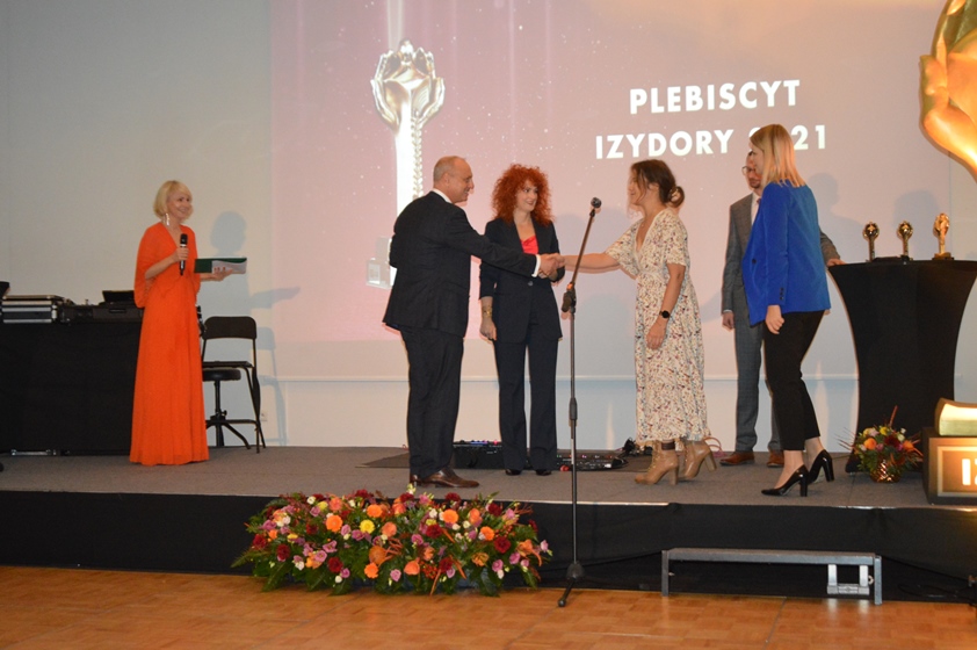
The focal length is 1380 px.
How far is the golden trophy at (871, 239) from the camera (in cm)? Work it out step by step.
Endpoints: (874, 222), (868, 260)
Real span ~ 22.2 cm
Span in pixels = sqrt((874 - 868)**2 + (260 - 222)**2) = 38 px
Depth = focal length * real span / span in pixels = 1380 * 22.2 / 38 = 806.2 cm
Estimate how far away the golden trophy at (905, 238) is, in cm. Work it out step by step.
Endpoints: (906, 220), (902, 258)
Real span ~ 21.9 cm
Span in pixels = sqrt((906 - 902)**2 + (258 - 220)**2) = 38 px
Depth = focal length * real span / span in pixels = 1380 * 21.9 / 38 = 795.3 cm
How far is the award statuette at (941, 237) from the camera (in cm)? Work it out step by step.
Endpoints: (941, 212), (942, 259)
Real span ~ 25.9 cm
Span in pixels = sqrt((942 - 941)**2 + (259 - 212)**2) = 47 px
Depth = focal length * real span / span in pixels = 1380 * 25.9 / 47 = 760.5 cm
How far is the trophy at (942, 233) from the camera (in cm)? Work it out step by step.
Endpoints: (941, 212), (943, 259)
Real span ~ 25.9 cm
Span in pixels = sqrt((943 - 941)**2 + (259 - 212)**2) = 47 px
Depth = focal length * real span / span in pixels = 1380 * 25.9 / 47 = 760.5 cm
